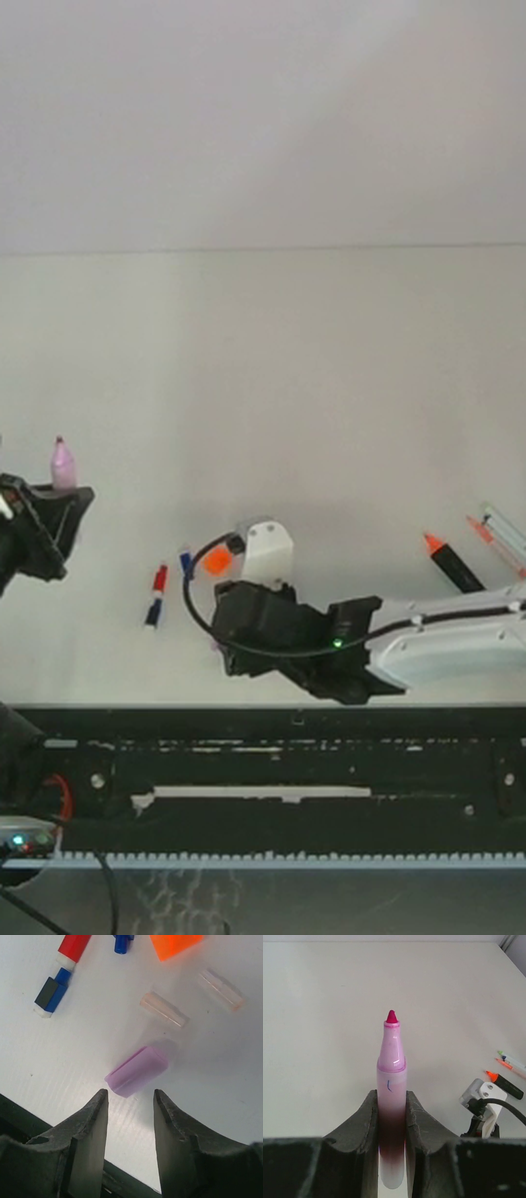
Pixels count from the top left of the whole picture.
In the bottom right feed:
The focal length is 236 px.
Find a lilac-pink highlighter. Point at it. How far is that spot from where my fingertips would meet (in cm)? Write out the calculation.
Where the fingertips would meet: pixel (393, 1095), depth ≈ 14.9 cm
Lilac-pink highlighter: pixel (391, 1077), depth ≈ 11.1 cm
Ahead = object depth − fingertip depth = 11.1 − 14.9 = -3.8 cm
Right of the fingertips ≈ 0.0 cm
Down from the fingertips ≈ -1.3 cm
Distance = √(ahead² + right² + down²) = √((-3.8)² + 0.0² + (-1.3)²) = 4.0 cm
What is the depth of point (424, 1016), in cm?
60.2
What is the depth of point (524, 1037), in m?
0.657
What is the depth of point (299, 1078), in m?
0.439
